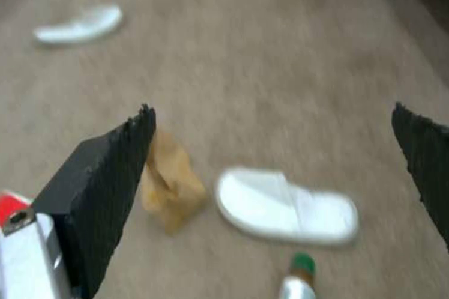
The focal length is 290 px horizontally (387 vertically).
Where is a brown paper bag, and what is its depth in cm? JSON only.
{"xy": [170, 184], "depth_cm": 56.6}
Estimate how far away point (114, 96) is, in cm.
78.1
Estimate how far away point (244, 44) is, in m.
0.938
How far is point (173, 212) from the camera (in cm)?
52.0
